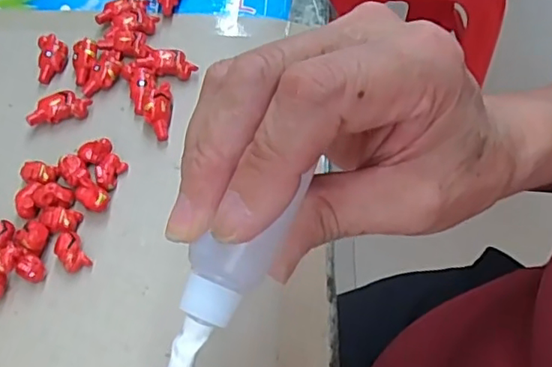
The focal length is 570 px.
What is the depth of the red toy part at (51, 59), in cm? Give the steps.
Edge pixels: (48, 34), (49, 84)
Physical size ≈ 3.2 cm
Size in the image = sqrt((49 - 48)^2 + (84 - 34)^2) = 50 px
Distance from the camera = focal length * physical size / size in the image = 570 * 3.2 / 50 = 36.5 cm
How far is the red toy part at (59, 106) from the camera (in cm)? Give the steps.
Edge pixels: (28, 114), (90, 104)
Physical size ≈ 3.8 cm
Size in the image = sqrt((90 - 28)^2 + (114 - 104)^2) = 63 px
Distance from the camera = focal length * physical size / size in the image = 570 * 3.8 / 63 = 34.4 cm
